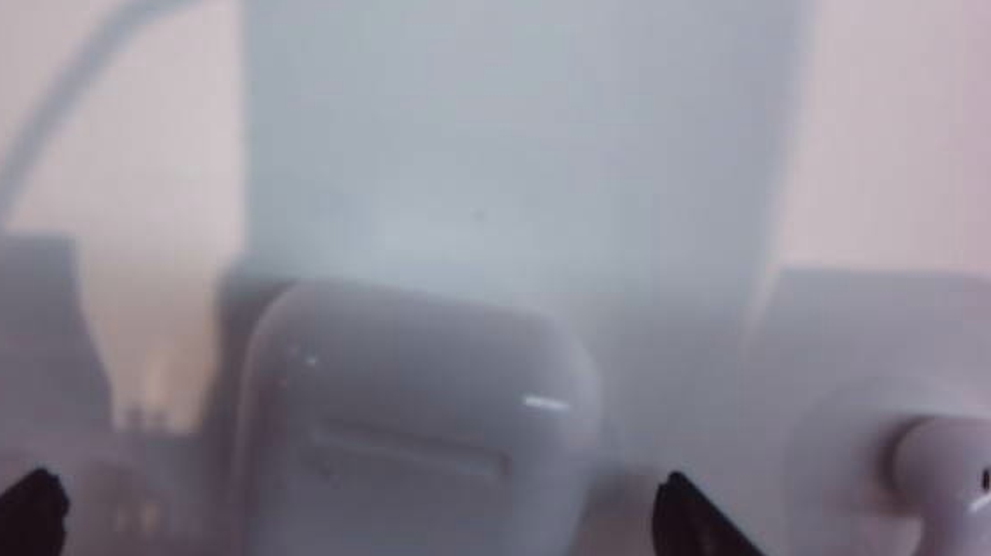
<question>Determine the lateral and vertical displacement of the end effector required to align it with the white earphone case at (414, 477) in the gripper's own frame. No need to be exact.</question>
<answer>About 6mm to the right and 5mm up.</answer>
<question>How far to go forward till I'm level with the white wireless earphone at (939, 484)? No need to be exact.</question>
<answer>About 8mm along the axis.</answer>
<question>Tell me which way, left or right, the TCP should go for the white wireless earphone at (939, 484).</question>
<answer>It's right for the white wireless earphone at (939, 484).</answer>
